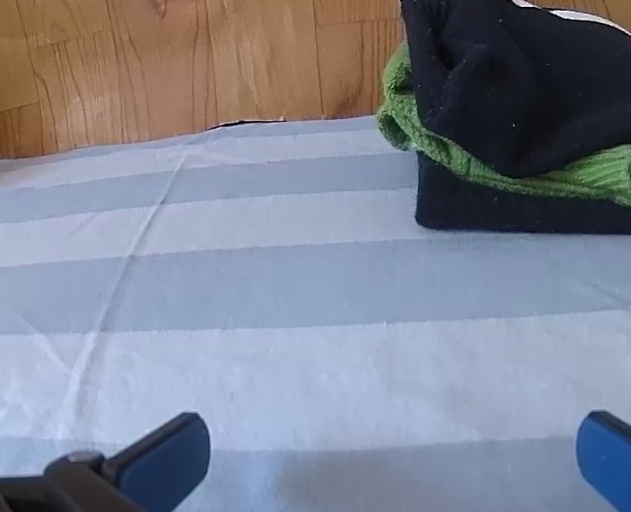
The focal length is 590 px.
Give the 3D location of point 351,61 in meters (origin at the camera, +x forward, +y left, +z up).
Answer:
(0.448, -0.026, 0.155)

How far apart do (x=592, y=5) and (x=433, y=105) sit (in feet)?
0.894

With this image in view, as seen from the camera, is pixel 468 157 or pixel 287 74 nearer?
pixel 468 157

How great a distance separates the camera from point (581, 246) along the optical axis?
0.247m

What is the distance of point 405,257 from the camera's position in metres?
0.255

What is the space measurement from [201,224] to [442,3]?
0.180 m

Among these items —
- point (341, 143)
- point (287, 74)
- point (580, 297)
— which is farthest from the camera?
point (287, 74)

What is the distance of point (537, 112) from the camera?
244 mm

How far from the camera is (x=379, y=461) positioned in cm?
16.2

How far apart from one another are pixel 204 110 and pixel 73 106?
0.389 ft

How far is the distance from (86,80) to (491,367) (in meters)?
0.414

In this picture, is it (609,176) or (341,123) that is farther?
(341,123)

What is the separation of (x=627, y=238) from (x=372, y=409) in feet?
0.514

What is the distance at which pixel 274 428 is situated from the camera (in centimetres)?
17.8

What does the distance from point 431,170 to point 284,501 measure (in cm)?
16.5

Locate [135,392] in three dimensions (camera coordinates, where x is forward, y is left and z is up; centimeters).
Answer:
(20.0, 6.6, -4.8)

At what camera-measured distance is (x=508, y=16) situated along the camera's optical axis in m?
0.282

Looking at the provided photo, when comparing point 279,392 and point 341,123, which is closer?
point 279,392

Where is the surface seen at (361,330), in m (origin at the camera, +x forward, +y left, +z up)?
(0.214, -0.017, -0.028)

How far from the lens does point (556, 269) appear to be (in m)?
0.233

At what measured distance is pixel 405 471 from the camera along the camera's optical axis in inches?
6.17

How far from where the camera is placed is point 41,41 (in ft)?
1.442

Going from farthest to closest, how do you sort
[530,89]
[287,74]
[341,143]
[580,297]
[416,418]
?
[287,74]
[341,143]
[530,89]
[580,297]
[416,418]
